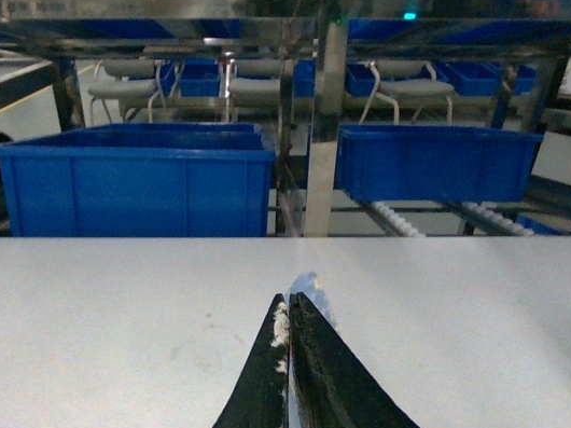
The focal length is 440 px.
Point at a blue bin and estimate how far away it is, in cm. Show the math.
Position in the image: (74, 183)
Edges: (3, 183), (269, 183)
Span in the image = 269 - 3 = 266 px
Real span ≈ 43.8 cm
Depth = focal length × real span / span in the image = 440 × 43.8 / 266 = 72.5 cm
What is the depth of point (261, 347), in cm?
7.9
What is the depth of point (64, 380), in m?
0.43
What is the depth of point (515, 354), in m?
0.46
